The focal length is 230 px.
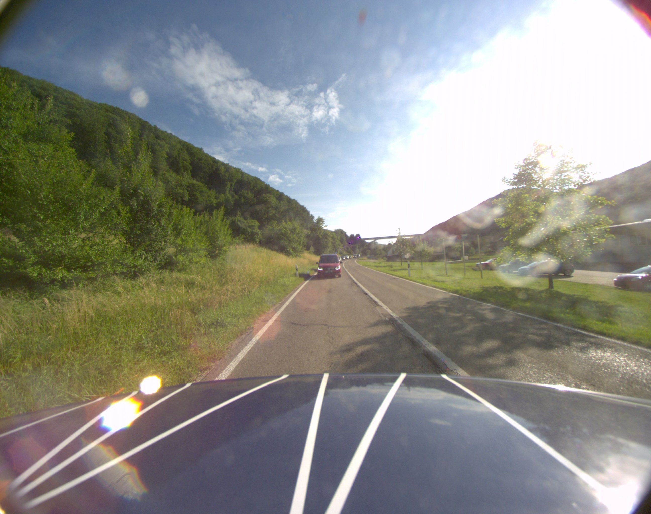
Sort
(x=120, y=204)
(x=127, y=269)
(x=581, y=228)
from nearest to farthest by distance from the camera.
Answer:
1. (x=127, y=269)
2. (x=120, y=204)
3. (x=581, y=228)

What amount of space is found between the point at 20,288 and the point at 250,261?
13.4 metres

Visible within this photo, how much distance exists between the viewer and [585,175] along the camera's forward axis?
10757 millimetres

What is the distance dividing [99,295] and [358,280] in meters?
12.1

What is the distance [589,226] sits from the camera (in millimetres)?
10385

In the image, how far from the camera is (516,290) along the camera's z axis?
36.6ft

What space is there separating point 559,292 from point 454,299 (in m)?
8.00

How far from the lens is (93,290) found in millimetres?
6367

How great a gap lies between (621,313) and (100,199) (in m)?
15.3

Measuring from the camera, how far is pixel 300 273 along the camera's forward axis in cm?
1914

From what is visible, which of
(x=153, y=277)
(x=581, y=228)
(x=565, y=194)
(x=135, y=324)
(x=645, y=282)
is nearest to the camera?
(x=135, y=324)

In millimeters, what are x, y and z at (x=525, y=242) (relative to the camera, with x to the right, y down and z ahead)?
(9806, -848, 11314)

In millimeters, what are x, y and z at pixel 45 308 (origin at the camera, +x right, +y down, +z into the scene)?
(-6684, 1157, 5429)

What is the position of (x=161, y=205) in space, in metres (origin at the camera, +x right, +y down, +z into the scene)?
(-7.10, -2.29, 9.80)

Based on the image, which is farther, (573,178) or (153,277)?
(573,178)

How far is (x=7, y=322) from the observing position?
12.8 ft

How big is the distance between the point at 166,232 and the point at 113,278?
273 cm

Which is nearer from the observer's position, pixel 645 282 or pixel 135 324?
pixel 135 324

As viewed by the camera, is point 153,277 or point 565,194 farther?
point 565,194

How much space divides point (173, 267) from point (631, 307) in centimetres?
1773

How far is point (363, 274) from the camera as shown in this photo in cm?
1946

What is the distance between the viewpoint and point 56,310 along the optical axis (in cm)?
528

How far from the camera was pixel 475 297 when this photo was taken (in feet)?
26.7
